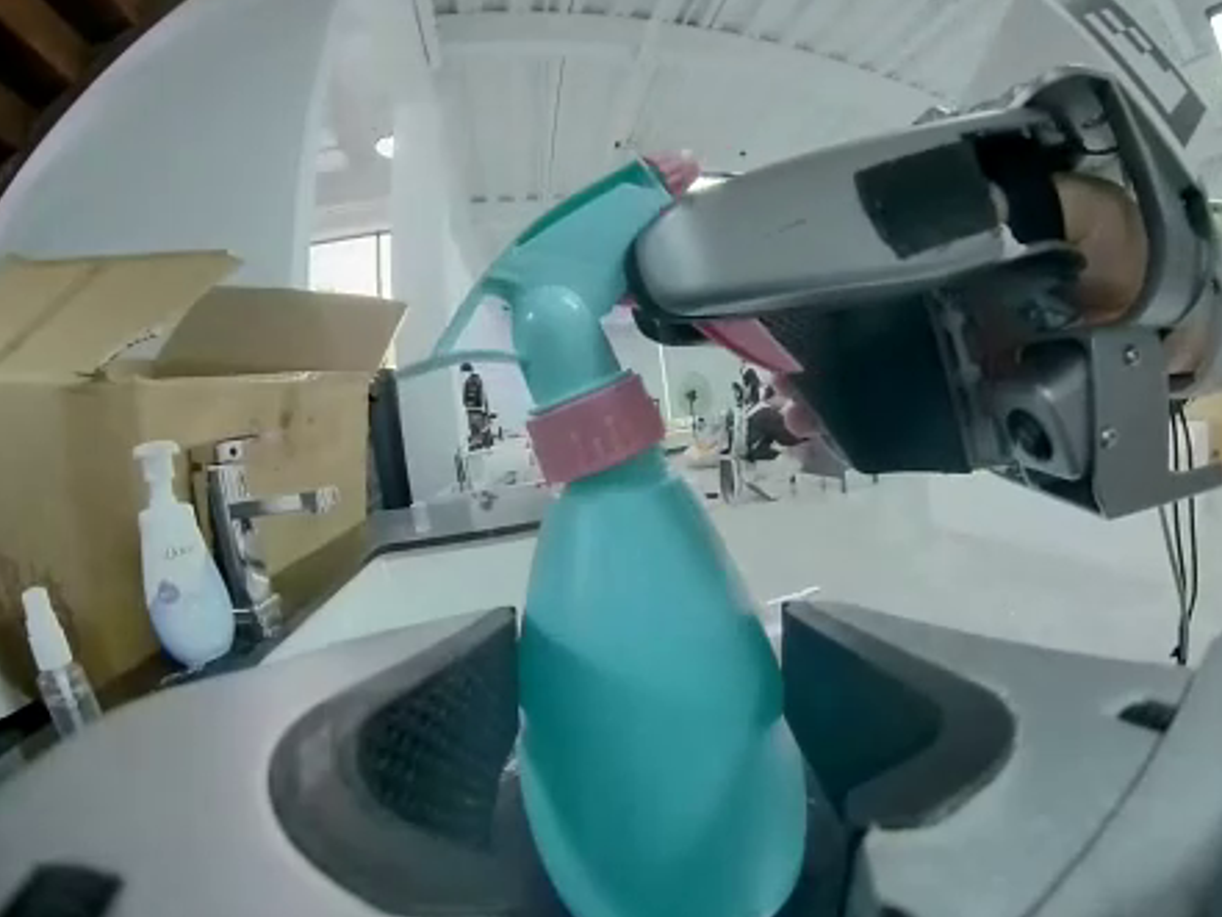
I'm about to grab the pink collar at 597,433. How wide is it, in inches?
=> Something like 0.8 in.
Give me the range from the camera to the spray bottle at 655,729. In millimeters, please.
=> Estimated at 85 mm.
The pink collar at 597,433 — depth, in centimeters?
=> Looks like 10.2 cm.
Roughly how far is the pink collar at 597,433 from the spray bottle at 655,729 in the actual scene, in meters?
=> Close to 0.074 m.
